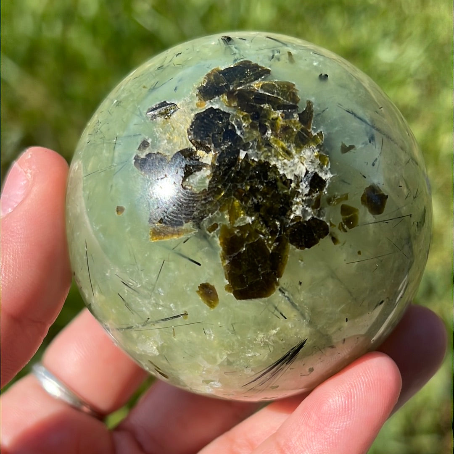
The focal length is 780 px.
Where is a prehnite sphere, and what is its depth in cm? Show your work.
Location: (246, 214)
Opposite edges: (246, 34), (249, 399)
Size in pixels = sqrt((249 - 246)^2 + (399 - 34)^2) = 365 px
True size: about 5.8 cm
Depth = focal length * true size / size in pixels = 780 * 5.8 / 365 = 12.4 cm
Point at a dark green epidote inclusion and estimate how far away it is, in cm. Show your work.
Location: (243, 174)
Opposite edges: (232, 66), (256, 296)
Size in pixels = sqrt((256 - 232)^2 + (296 - 66)^2) = 231 px
True size: about 3.6 cm
Depth = focal length * true size / size in pixels = 780 * 3.6 / 231 = 12.2 cm
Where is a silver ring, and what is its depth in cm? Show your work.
Location: (62, 391)
Opposite edges: (32, 368), (102, 419)
Size in pixels = sqrt((102 - 32)^2 + (419 - 368)^2) = 87 px
True size: about 2.0 cm
Depth = focal length * true size / size in pixels = 780 * 2.0 / 87 = 17.9 cm
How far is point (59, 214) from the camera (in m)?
0.143
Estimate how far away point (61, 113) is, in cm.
23.8
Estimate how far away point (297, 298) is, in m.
0.122
